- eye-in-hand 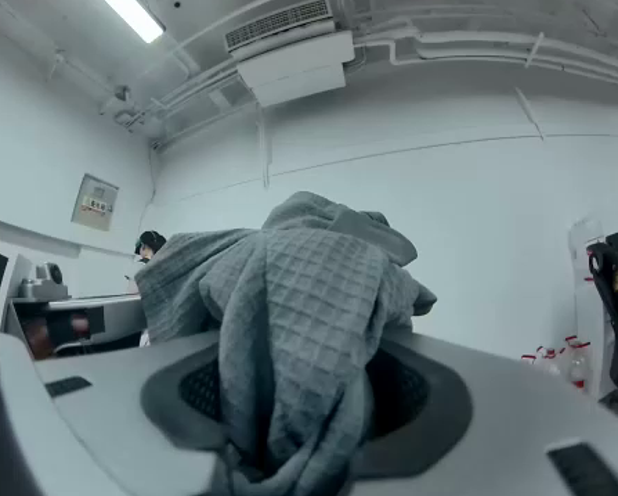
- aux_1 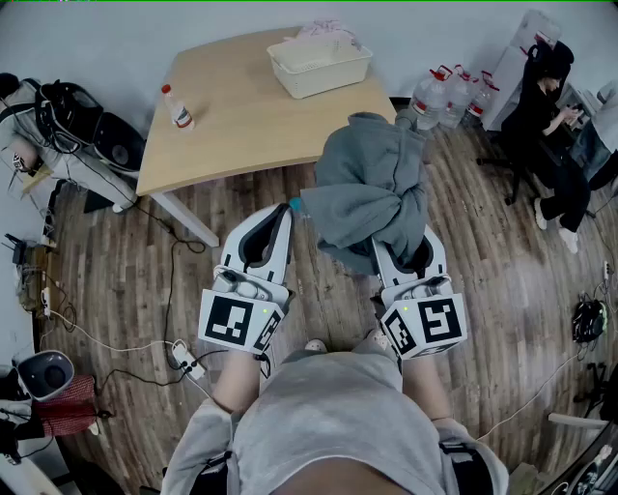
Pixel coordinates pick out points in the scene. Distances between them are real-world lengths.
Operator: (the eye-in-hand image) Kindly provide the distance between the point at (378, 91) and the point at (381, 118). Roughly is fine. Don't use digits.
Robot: Thirty-six centimetres
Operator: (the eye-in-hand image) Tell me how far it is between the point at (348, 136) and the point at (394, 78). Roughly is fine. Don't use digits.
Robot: Ninety-one centimetres
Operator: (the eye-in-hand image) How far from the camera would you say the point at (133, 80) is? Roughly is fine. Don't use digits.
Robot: One hundred thirty-three centimetres
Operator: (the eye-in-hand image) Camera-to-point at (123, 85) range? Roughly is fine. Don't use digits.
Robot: One hundred twenty-four centimetres
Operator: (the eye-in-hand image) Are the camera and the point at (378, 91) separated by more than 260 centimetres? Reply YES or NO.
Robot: NO
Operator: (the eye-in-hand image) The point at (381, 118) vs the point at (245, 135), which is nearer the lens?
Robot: The point at (381, 118)
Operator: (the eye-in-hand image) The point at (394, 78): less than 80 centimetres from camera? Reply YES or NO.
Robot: NO
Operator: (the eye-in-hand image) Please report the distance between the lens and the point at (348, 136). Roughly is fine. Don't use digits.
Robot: One hundred seventy-two centimetres
